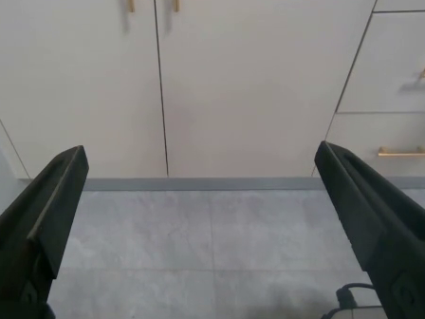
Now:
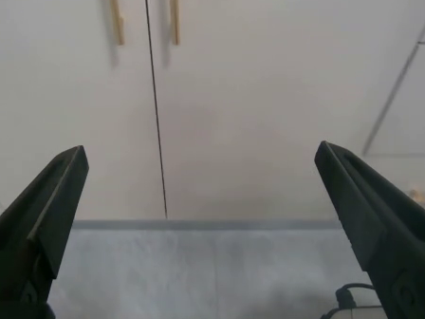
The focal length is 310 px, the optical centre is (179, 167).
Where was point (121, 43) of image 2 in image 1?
[132, 10]
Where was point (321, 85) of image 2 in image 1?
[295, 49]
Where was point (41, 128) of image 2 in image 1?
[62, 88]
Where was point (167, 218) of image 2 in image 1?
[168, 176]
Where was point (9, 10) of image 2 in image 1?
out of view
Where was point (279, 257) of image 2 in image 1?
[267, 212]
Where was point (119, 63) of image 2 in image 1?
[129, 29]
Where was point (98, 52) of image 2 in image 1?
[113, 20]
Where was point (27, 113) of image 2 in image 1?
[51, 74]
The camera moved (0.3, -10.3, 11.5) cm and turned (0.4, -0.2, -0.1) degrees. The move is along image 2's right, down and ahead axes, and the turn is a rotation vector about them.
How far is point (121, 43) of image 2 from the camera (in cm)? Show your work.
In image 1: (132, 10)
Lens distortion: small
Corrected for the turn = (132, 10) rotated by (-0.4, 0.2, 0.1) degrees = (134, 13)
Disparity in y = 13 - 43 = -30 px
Pixels from centre = 13 - 167 = -154 px
Depth = (focal length * move down - pixels from centre * move ahead) / disparity = (310 * (-10.3) - (-154) * 11.5) / (-30) = (-3193 - (-1771)) / (-30) = -1422 / (-30) = 47.4 cm
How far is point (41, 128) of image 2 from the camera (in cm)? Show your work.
In image 1: (62, 88)
Lens distortion: small
Corrected for the turn = (62, 88) rotated by (-0.4, 0.2, 0.1) degrees = (64, 90)
Disparity in y = 90 - 128 = -38 px
Pixels from centre = 90 - 167 = -77 px
Depth = (focal length * move down - pixels from centre * move ahead) / disparity = (310 * (-10.3) - (-77) * 11.5) / (-38) = (-3193 - (-885.5)) / (-38) = -2307.5 / (-38) = 60.7 cm
